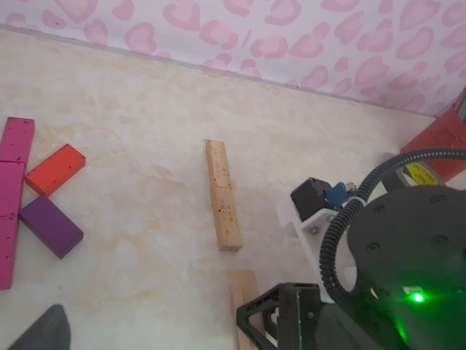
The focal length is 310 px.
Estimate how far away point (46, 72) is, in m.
0.447
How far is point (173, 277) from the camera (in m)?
0.322
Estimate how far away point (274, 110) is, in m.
0.560
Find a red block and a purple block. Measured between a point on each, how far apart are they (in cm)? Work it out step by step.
Red block: pixel (55, 168), depth ≈ 34.2 cm
Purple block: pixel (50, 225), depth ≈ 30.4 cm
Offset in the image plane ≈ 5.2 cm
Depth offset = 34.2 - 30.4 = 3.8 cm
Straight-line distance = √(offset in the image plane² + depth offset²) = √(5.2² + 3.8²) = 6.4 cm
